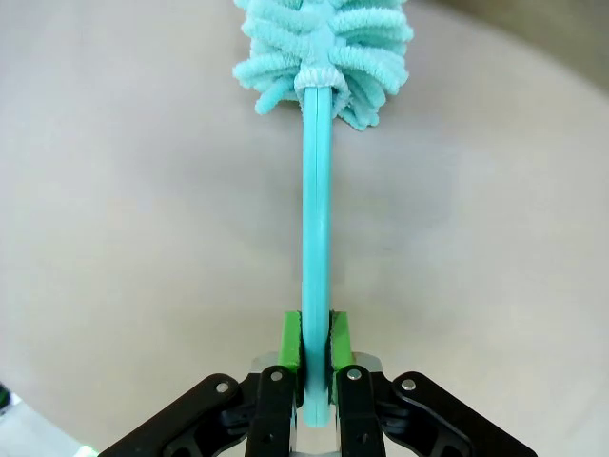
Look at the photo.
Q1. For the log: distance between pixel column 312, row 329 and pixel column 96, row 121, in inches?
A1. Approximately 7.4 in

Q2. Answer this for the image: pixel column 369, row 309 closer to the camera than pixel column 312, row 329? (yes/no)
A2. No

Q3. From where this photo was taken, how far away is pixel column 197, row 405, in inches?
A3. Approximately 3.6 in

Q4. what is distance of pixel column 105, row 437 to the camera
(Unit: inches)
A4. Approximately 8.5 in

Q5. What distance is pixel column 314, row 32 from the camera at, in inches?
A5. Approximately 4.9 in

